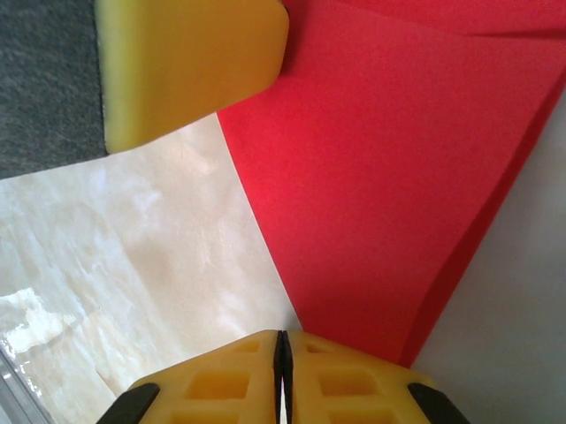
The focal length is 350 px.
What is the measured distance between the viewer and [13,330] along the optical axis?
0.229 meters

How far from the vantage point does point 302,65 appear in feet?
0.245

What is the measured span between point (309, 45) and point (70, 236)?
13.7 centimetres

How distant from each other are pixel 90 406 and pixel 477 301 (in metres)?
0.199

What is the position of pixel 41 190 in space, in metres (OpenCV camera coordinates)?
(-0.114, -0.012, 0.161)

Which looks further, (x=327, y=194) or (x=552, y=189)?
(x=327, y=194)

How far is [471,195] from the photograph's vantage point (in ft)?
0.204

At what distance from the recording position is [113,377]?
159 mm

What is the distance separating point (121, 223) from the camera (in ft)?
0.420

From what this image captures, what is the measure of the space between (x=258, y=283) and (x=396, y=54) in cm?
6.4

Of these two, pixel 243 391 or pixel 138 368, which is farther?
pixel 138 368

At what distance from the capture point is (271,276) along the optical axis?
92mm

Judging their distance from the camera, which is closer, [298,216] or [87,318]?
[298,216]

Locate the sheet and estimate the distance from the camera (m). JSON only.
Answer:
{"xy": [380, 177], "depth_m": 0.071}

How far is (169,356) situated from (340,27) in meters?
0.121

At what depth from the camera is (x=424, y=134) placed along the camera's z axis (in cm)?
6.4

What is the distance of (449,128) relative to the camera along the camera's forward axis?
0.062 metres

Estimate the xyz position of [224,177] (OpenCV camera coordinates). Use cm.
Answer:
(-1.6, -1.0, 9.5)
